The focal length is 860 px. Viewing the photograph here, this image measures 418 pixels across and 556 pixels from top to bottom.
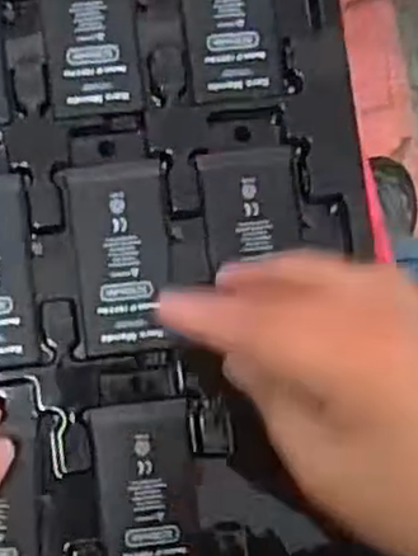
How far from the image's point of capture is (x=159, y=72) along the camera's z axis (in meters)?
0.39

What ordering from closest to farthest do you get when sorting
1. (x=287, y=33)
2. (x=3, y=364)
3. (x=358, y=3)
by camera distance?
(x=3, y=364)
(x=287, y=33)
(x=358, y=3)

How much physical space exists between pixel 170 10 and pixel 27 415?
19.3 centimetres

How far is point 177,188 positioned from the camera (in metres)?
0.39

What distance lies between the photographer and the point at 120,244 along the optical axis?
0.38 metres

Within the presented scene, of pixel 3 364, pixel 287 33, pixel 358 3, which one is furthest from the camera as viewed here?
pixel 358 3

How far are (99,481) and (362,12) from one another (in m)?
0.76

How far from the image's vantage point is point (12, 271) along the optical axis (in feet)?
1.22

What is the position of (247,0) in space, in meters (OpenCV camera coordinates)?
(0.016, -0.125, 0.402)

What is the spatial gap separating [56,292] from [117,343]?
0.04 metres

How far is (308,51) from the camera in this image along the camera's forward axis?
0.40 m

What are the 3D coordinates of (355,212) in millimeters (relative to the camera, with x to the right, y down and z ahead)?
(65, -29, 398)

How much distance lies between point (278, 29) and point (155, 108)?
66 mm

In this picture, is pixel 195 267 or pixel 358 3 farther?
pixel 358 3

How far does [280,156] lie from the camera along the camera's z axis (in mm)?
396

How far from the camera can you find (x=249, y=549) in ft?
1.22

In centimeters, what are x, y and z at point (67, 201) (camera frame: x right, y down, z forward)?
(-6.3, -3.4, 38.0)

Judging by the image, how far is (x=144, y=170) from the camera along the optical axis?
0.39 m

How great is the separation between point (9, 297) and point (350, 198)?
0.521ft

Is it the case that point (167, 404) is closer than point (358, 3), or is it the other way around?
point (167, 404)

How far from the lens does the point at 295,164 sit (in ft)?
1.30

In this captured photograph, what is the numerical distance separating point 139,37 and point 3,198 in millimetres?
96

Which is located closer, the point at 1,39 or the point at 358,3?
the point at 1,39
